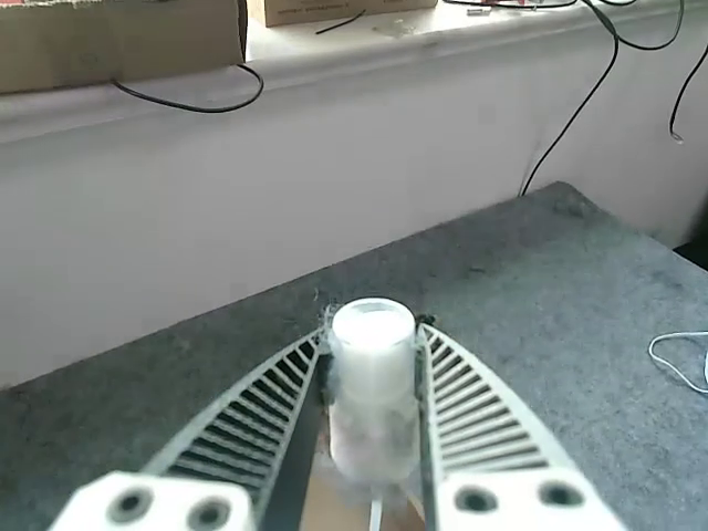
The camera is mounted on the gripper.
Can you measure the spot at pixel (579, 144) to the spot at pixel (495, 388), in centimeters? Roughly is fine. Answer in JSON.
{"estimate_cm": 74}
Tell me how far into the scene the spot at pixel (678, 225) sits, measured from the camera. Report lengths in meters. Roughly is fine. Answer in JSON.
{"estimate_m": 1.14}
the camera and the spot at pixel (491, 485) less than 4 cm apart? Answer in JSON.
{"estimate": false}
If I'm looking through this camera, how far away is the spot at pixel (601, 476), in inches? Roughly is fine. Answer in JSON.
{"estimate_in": 16}
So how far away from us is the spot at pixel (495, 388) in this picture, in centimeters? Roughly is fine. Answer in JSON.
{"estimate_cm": 10}
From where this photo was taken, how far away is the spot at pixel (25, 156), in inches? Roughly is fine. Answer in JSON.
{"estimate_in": 14}
